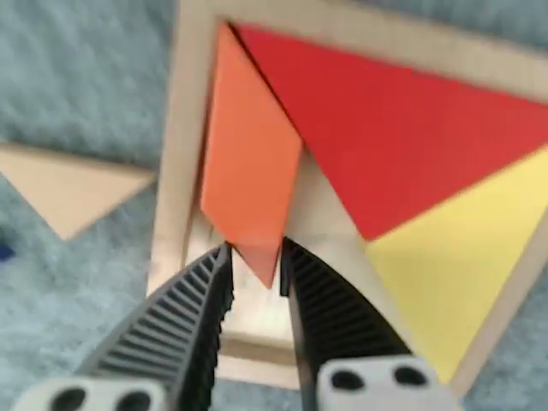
Is the pale wooden triangle at x=63, y=192 nearer than 3 inches to the camera or not?
no
From the camera, how far is the surface at x=29, y=50? No need to be exact. Don't use digits.
four inches
When you look at this picture and think about how far things are from the camera, which would you say is nearer, the tray at x=185, y=128 or the yellow triangle at x=445, y=275?
the tray
Depth estimate for the surface at x=480, y=212, please. No need to be exact. Don't use digits.
five inches
From this vantage point, how far off is the red triangle at x=402, y=128? No need to be exact. Don't use digits.
four inches
